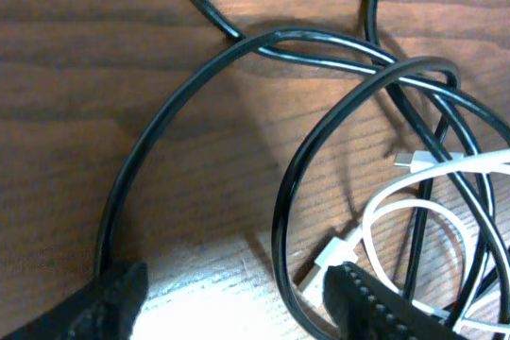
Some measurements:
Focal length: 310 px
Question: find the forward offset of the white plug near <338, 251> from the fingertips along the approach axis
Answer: roughly 2.2 cm

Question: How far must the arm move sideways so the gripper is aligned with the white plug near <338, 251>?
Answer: 4.1 cm right

